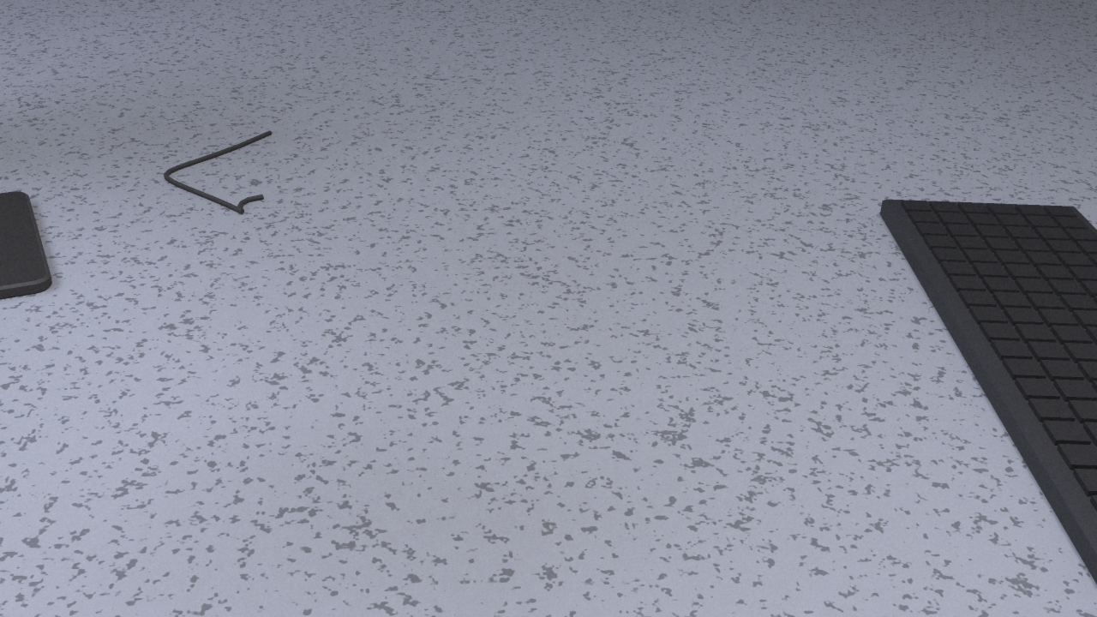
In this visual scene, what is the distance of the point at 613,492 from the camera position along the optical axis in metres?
0.509

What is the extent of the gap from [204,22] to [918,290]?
800mm

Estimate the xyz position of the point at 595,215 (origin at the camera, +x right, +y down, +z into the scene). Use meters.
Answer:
(0.031, -0.062, 0.779)

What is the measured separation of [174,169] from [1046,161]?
0.653 m

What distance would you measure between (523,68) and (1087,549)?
2.381ft

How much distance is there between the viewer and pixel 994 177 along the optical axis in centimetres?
86.6

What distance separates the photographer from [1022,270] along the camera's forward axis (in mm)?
684

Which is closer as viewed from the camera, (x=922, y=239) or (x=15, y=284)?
(x=15, y=284)

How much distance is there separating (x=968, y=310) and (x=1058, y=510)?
167 millimetres

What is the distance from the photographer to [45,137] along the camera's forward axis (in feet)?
2.872

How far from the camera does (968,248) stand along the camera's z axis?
71.2 centimetres

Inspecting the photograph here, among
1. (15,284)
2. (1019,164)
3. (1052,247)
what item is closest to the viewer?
(15,284)

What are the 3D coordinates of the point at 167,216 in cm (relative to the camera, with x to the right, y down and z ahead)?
(-24.6, -6.0, 75.4)

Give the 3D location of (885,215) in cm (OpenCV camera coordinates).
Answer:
(22.5, -6.2, 77.7)

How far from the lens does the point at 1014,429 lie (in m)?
0.550

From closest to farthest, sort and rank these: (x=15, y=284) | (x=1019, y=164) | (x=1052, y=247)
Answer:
(x=15, y=284) < (x=1052, y=247) < (x=1019, y=164)

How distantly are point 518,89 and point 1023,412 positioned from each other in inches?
22.93

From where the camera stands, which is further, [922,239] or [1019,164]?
[1019,164]

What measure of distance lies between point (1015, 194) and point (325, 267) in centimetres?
49.2

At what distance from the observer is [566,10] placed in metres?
1.277

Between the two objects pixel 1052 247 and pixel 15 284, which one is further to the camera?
pixel 1052 247

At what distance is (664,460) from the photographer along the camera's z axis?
1.744 feet

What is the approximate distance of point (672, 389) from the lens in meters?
0.586
